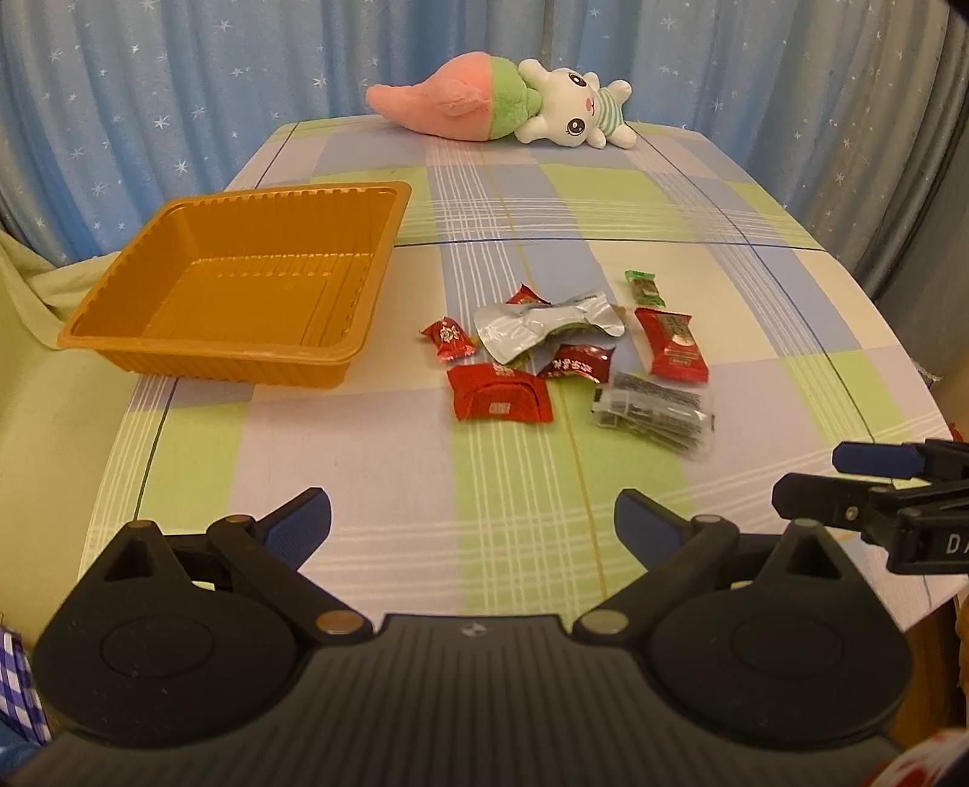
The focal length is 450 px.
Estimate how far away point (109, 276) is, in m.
0.293
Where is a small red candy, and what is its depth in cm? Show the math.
Location: (449, 337)
Endpoints: (437, 321), (460, 358)
Apparent span = sqrt((460 - 437)**2 + (358 - 321)**2) = 44 px
Actual span ~ 3.1 cm
Distance = focal length * actual span / apparent span = 450 * 3.1 / 44 = 31.7 cm
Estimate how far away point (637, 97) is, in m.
0.705
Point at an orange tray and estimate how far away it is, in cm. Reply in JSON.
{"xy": [234, 285], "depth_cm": 37.6}
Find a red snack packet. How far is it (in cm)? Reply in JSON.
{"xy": [677, 359], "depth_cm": 30.8}
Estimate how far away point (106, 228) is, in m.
0.776
